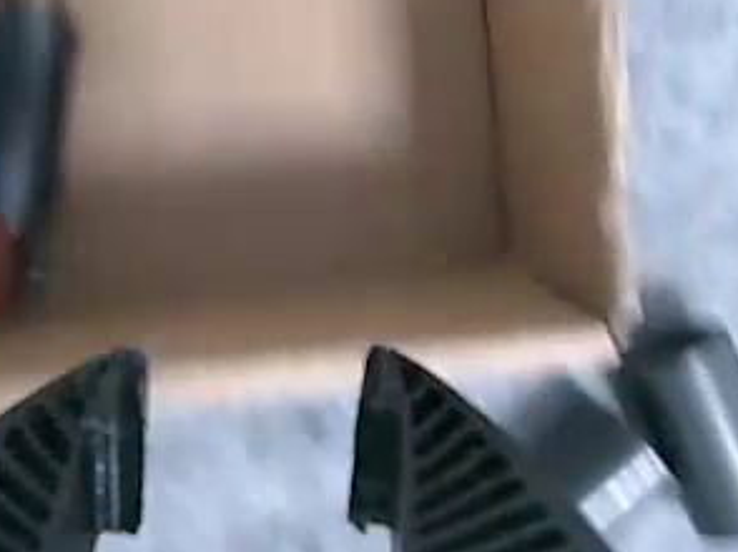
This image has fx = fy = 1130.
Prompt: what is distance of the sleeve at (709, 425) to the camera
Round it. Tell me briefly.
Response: Seen from the camera, the sleeve at (709, 425) lies at a depth of 19 centimetres.

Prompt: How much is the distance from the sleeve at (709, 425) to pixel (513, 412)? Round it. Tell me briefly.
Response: Measured point to point, the sleeve at (709, 425) and pixel (513, 412) are 3 centimetres apart.

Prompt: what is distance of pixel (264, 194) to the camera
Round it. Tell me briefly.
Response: The range from the camera to pixel (264, 194) is 19 centimetres.

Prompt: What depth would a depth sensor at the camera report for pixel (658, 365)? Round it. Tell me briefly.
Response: The depth of pixel (658, 365) is 19 centimetres.

